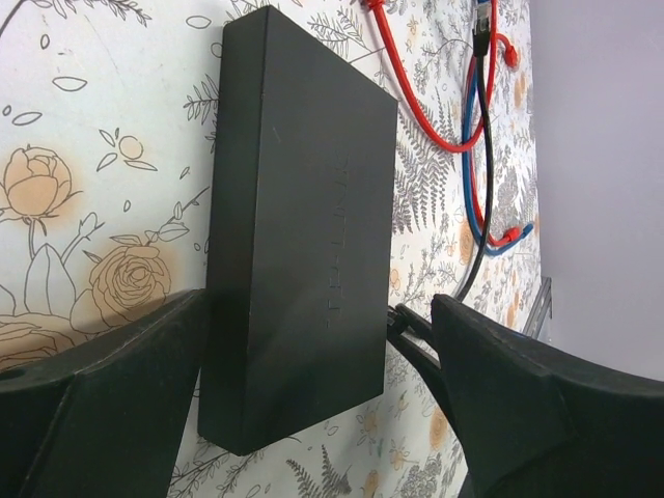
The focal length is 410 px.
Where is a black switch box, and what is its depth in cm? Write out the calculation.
Location: (303, 184)
Opposite edges: (288, 435), (313, 37)
Span in pixels = √((313 − 288)² + (435 − 37)²) = 399 px
Actual span ≈ 15.6 cm
Depth = focal length × actual span ÷ span in pixels = 410 × 15.6 ÷ 399 = 16.0 cm
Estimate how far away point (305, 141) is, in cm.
15.8
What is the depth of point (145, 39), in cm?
13.2
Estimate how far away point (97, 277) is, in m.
0.123
